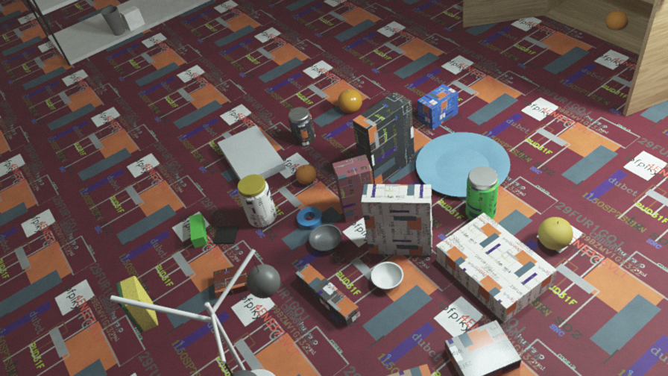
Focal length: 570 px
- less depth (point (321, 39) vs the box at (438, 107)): box at (438, 107)
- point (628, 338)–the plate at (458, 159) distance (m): 0.67
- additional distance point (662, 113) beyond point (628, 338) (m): 0.46
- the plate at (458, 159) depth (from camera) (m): 1.69
